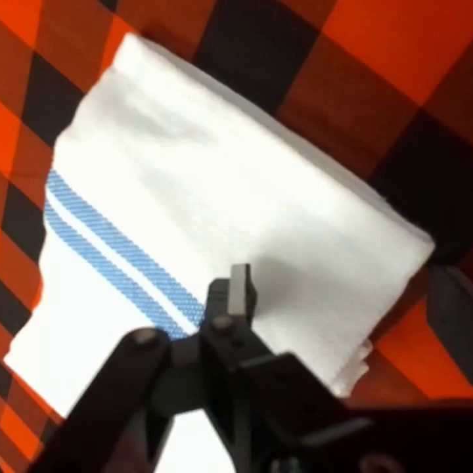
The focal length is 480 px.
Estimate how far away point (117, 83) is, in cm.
18.4
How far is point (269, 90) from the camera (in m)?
0.175
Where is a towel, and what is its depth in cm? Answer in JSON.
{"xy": [192, 191], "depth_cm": 17.9}
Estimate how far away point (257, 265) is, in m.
0.170
